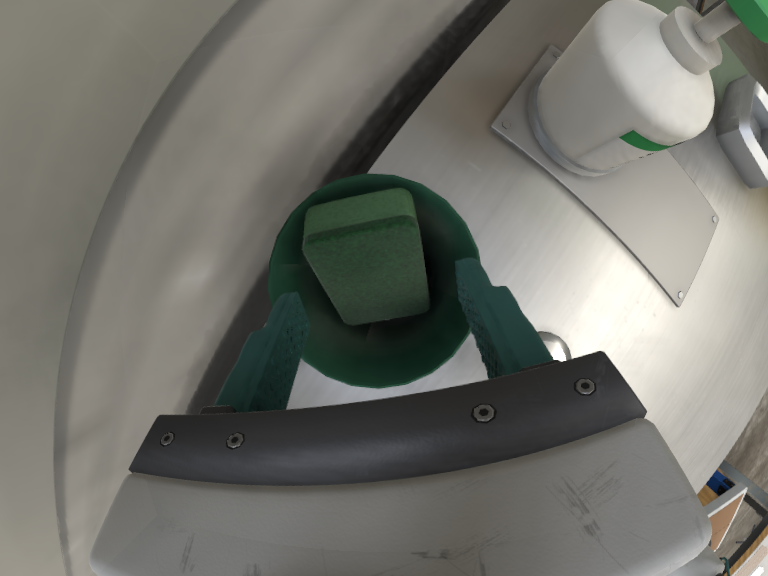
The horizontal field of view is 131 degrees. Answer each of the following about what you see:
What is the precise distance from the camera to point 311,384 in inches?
11.17

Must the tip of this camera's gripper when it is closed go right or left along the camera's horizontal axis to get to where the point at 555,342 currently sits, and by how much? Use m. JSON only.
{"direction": "right", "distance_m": 0.148}

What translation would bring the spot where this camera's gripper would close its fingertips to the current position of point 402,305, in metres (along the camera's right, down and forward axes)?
(0.015, 0.009, 0.081)

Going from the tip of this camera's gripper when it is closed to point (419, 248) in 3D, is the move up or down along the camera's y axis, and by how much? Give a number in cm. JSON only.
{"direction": "up", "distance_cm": 2.5}

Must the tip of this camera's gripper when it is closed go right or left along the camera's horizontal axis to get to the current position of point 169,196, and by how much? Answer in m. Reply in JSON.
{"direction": "left", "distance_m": 0.108}

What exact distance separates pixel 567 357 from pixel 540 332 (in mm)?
37

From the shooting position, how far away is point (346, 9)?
0.153 meters

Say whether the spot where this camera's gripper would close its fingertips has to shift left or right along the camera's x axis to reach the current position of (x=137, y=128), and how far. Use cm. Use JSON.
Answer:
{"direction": "left", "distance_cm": 5.3}

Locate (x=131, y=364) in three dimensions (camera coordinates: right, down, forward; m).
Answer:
(-0.185, 0.056, 0.193)

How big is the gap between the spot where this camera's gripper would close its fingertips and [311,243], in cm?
5.0

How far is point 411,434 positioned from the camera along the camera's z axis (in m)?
0.056

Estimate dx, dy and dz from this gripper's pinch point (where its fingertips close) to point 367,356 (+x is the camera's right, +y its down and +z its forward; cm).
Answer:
(-0.9, 4.3, 7.2)

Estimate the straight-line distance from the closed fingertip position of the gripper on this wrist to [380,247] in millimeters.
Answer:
39

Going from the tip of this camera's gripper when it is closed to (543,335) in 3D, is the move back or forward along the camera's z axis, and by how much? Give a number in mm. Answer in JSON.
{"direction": "forward", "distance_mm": 106}

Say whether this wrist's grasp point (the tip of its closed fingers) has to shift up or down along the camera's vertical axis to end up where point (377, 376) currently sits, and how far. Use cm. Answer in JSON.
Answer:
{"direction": "down", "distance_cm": 5.3}

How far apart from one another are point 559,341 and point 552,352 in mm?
11

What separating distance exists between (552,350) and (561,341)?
0.012m

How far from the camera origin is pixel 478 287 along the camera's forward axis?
0.391 ft

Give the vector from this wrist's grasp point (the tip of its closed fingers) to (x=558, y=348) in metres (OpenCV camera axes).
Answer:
(0.152, 0.049, 0.105)

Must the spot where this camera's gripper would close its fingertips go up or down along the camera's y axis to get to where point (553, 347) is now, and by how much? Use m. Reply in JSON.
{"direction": "down", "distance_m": 0.047}
